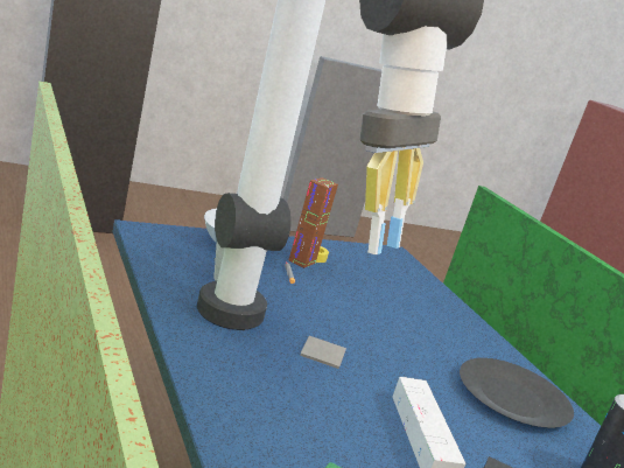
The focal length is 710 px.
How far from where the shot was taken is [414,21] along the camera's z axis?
0.71 metres

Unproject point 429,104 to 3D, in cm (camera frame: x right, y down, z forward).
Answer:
(12.5, -13.7, 75.6)

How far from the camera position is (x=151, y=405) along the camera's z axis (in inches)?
75.17

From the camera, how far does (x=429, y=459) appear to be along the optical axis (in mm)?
918

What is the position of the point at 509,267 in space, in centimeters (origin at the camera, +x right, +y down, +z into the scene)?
(45.9, 7.9, 165.3)

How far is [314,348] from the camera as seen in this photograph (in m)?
1.16

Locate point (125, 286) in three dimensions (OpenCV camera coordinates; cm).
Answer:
(-65.4, 18.4, 249.0)

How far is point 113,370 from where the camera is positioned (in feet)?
1.76

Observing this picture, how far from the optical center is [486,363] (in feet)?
4.10

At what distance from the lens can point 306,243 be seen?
1.45 m

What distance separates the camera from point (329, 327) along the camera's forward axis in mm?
1253

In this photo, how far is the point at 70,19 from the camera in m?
2.48

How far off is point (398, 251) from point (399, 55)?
3.328 ft
